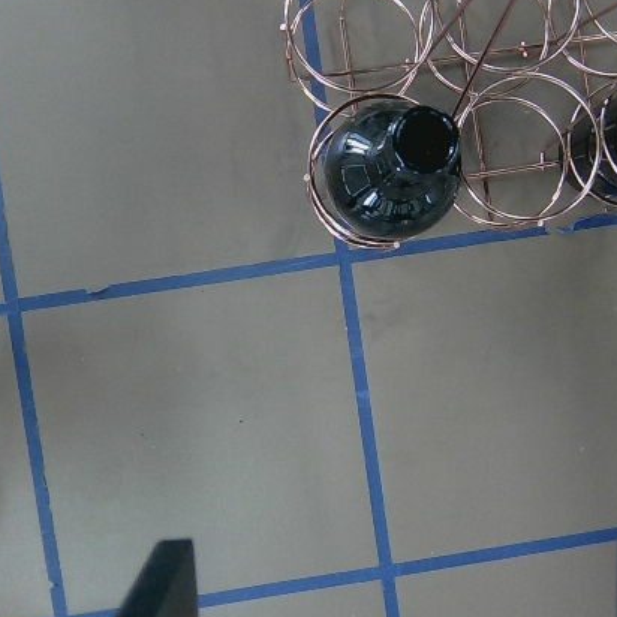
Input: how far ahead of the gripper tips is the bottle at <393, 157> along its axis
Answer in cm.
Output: About 11.5 centimeters along the axis.
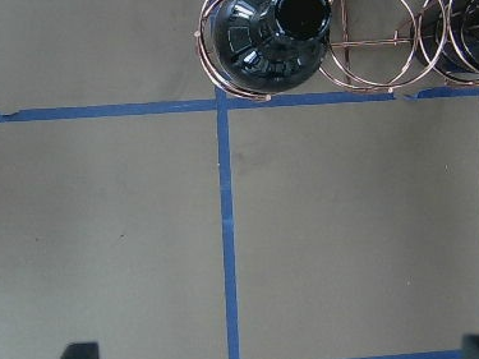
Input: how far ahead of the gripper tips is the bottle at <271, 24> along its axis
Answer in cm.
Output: About 12.3 centimeters along the axis.
